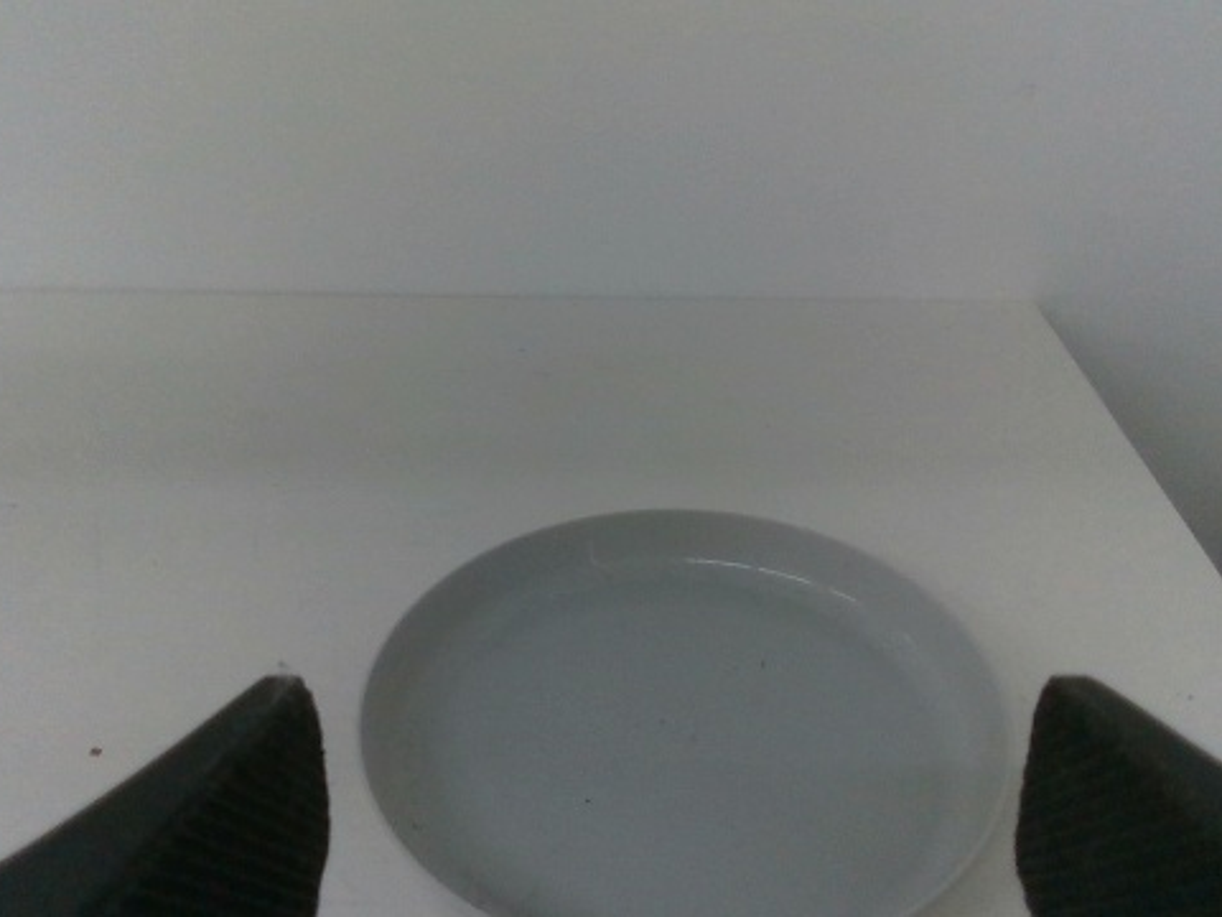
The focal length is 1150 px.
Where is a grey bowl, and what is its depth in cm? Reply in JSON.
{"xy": [686, 709], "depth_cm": 35.5}
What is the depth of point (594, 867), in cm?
30.5
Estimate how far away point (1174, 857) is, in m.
0.089
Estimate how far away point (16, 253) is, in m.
0.633
